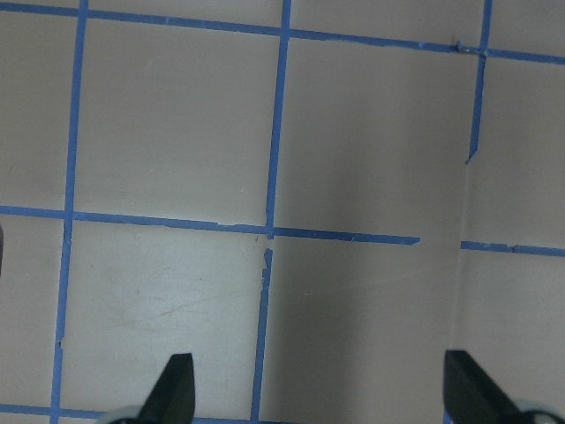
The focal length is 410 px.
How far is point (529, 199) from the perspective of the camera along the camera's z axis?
508 millimetres

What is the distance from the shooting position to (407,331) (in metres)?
0.506

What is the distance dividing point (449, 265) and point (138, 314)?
38.6 cm

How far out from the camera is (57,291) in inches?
19.19

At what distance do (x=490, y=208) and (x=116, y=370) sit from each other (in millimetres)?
499

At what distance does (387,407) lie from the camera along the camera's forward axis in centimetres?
50.8

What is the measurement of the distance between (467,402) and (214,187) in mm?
402

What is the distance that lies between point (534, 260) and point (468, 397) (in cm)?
46.2

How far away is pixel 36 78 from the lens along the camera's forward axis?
0.479m

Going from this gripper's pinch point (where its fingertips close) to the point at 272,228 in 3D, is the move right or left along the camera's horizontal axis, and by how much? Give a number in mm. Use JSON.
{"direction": "left", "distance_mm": 29}

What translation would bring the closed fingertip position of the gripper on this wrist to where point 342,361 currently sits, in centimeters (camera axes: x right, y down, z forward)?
(5.7, 12.7, 34.4)

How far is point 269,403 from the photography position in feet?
1.646

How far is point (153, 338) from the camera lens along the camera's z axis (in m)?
0.494

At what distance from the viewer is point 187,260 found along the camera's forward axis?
1.617 feet

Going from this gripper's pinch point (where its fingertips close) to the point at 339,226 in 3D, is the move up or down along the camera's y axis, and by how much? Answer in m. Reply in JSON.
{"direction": "up", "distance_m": 0.040}

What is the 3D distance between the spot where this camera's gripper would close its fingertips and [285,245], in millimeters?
337

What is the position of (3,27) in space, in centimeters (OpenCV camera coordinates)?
(-33.2, -21.5, 47.6)

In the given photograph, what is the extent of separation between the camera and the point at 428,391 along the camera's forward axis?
0.510m

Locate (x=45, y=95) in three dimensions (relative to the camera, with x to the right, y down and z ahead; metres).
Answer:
(-0.284, -0.136, 0.480)

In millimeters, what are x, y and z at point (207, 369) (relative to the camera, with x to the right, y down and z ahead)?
(-96, 193, 498)

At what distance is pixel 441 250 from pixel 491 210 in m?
0.079

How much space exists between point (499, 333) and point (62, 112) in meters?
0.597
